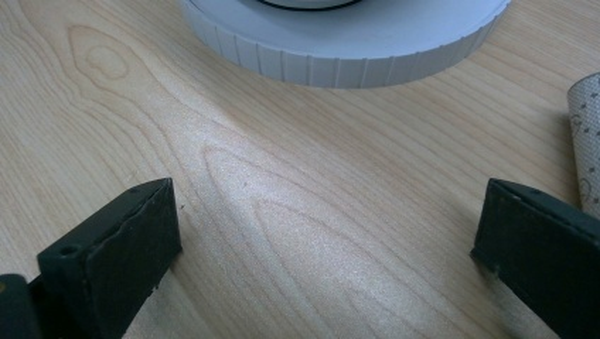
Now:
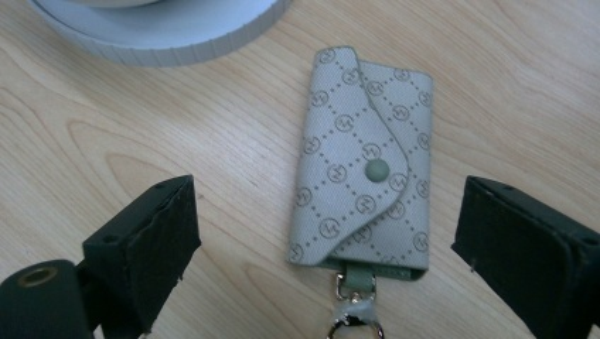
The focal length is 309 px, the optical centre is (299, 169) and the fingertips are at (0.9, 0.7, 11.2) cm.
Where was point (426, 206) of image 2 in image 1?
out of view
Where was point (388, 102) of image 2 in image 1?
out of view
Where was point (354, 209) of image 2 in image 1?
out of view
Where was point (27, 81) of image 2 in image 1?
[160, 94]
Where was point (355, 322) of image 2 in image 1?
out of view
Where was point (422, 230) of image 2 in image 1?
out of view
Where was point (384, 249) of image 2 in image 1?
out of view
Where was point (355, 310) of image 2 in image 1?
out of view
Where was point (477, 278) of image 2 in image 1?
out of view
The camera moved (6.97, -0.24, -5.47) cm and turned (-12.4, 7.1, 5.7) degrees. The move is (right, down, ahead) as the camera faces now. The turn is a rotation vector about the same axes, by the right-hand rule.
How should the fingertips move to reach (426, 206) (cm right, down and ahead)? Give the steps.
Same point in image 1: out of view, so can't triangulate
Depth ≈ 13.9 cm
Right of the camera = (x − centre x) × depth / focal length = (426 − 299) × 13.9 / 309 = 5.7 cm
Down from the camera = (y − centre y) × depth / focal length = (206 − 169) × 13.9 / 309 = 1.7 cm
From the fingertips = (right, down, depth) − fingertips = (5.7, 1.7, 13.9) − (0.9, 0.7, 11.2) = (4.8, 1.0, 2.7) cm
Between the fingers? no
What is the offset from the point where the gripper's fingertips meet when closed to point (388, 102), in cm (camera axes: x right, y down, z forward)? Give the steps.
Same point in image 1: out of view, so can't triangulate
Depth ≈ 15.2 cm
Right of the camera = (x − centre x) × depth / focal length = (388 − 299) × 15.2 / 309 = 4.4 cm
Down from the camera = (y − centre y) × depth / focal length = (102 − 169) × 15.2 / 309 = -3.3 cm
From the fingertips = (right, down, depth) − fingertips = (4.4, -3.3, 15.2) − (0.9, 0.7, 11.2) = (3.5, -4.0, 4.0) cm
Between the fingers? no
